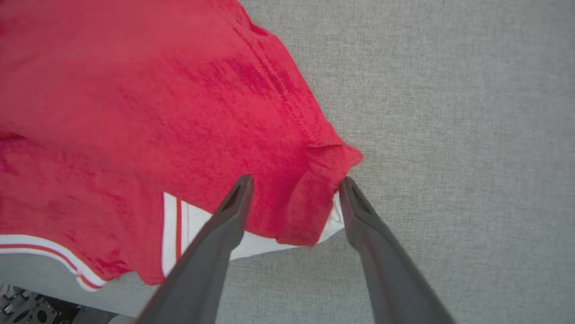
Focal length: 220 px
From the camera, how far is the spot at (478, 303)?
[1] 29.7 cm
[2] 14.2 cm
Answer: 2
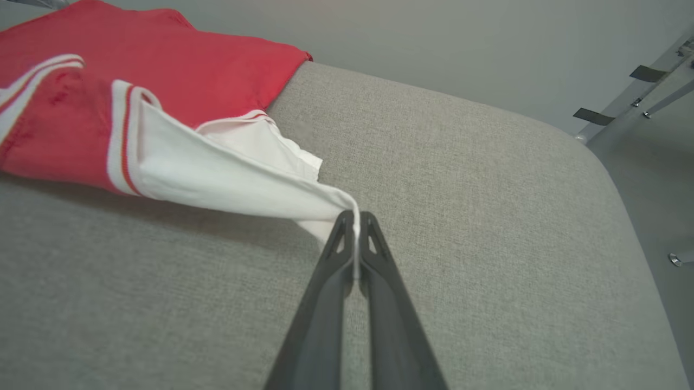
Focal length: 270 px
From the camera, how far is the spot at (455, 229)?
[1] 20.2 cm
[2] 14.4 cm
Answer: 1
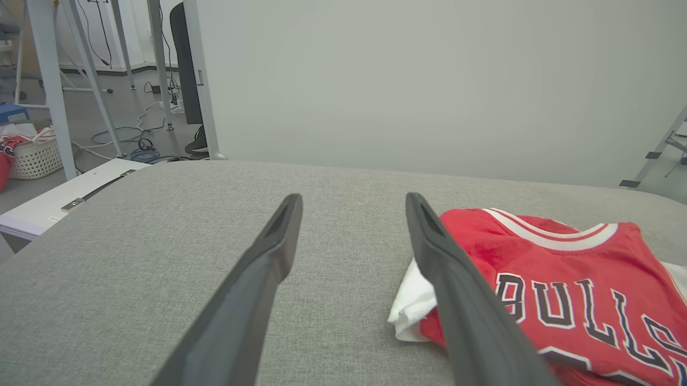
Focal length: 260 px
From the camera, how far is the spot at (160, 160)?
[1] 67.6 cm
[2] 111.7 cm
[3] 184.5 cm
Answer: 2
